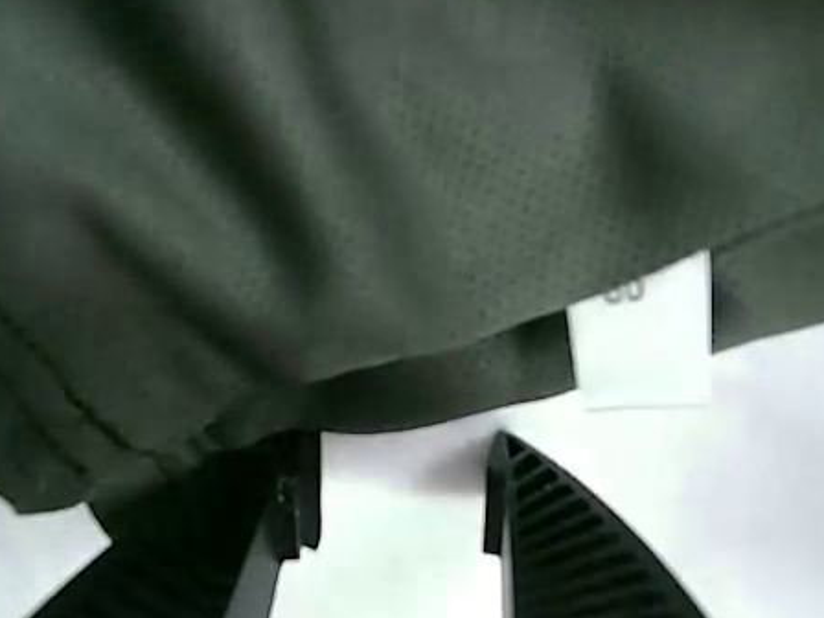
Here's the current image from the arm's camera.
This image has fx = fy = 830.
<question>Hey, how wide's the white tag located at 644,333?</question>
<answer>1.8 centimetres</answer>
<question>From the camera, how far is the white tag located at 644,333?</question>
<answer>10.7 centimetres</answer>
